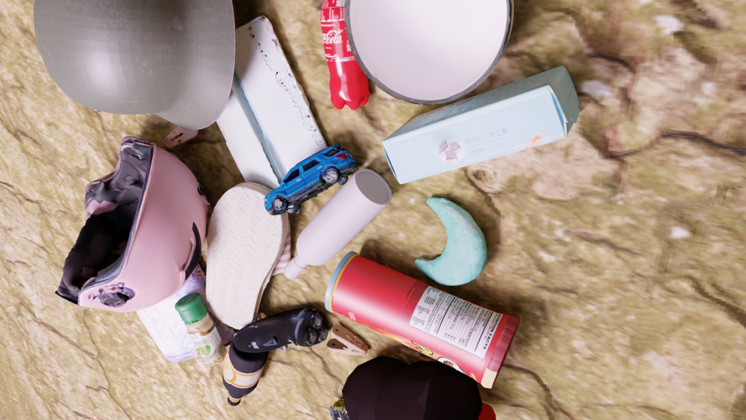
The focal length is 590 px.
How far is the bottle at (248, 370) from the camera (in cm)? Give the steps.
Opposite edges: (247, 352), (234, 405)
True span ≈ 8.7 cm
Span in pixels = √((247 - 234)² + (405 - 352)²) = 55 px
Distance = focal length · true span / span in pixels = 590 · 8.7 / 55 = 93.3 cm
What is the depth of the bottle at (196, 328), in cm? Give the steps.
Opposite edges: (185, 295), (218, 361)
True span ≈ 11.1 cm
Span in pixels = √((218 - 185)² + (361 - 295)²) = 74 px
Distance = focal length · true span / span in pixels = 590 · 11.1 / 74 = 88.5 cm
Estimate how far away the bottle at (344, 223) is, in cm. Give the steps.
Opposite edges: (284, 275), (382, 177)
True span ≈ 17.2 cm
Span in pixels = √((382 - 284)² + (275 - 177)²) = 139 px
Distance = focal length · true span / span in pixels = 590 · 17.2 / 139 = 73.0 cm
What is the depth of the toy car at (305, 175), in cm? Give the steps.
Opposite edges: (265, 208), (350, 154)
True span ≈ 11.8 cm
Span in pixels = √((350 - 265)² + (208 - 154)²) = 101 px
Distance = focal length · true span / span in pixels = 590 · 11.8 / 101 = 68.9 cm
